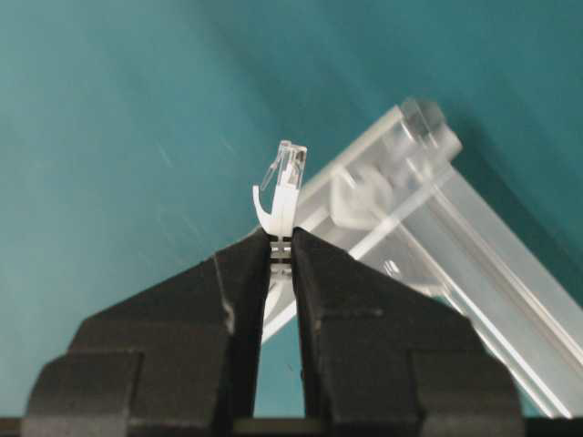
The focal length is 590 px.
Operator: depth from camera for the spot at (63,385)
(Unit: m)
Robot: About 0.071 m.
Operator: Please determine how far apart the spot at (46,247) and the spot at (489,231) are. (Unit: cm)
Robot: About 17.3 cm.
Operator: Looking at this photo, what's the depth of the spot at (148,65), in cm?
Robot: About 25.1 cm.
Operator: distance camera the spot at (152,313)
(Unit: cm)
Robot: About 8.6 cm.
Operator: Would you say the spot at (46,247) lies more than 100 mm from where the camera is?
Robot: Yep.
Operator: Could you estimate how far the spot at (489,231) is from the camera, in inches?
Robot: About 8.5 in.
